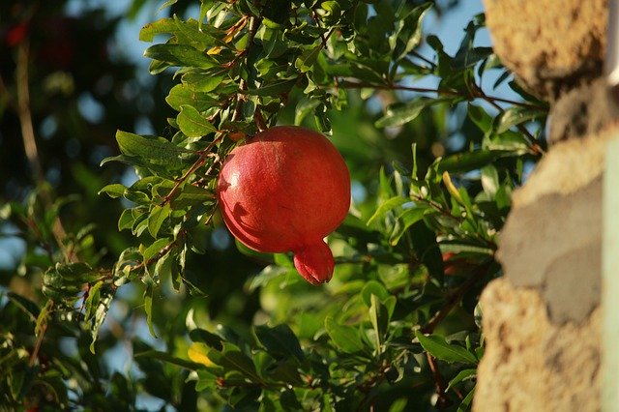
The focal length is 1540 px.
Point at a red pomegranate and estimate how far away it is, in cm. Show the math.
Position in the image: (287, 195)
Edges: (258, 133), (322, 282)
Size in pixels = sqrt((322 - 258)^2 + (282 - 133)^2) = 162 px
Actual size: about 10.0 cm
Depth = focal length * actual size / size in pixels = 1540 * 10.0 / 162 = 95.1 cm
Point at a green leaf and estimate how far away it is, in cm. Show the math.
Position in the image: (152, 148)
Edges: (116, 139), (192, 156)
Size in pixels = sqrt((192 - 116)^2 + (156 - 139)^2) = 78 px
Actual size: about 5.1 cm
Depth = focal length * actual size / size in pixels = 1540 * 5.1 / 78 = 100.7 cm
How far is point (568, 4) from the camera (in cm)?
79.8
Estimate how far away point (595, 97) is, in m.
0.79
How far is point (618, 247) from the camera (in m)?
0.75
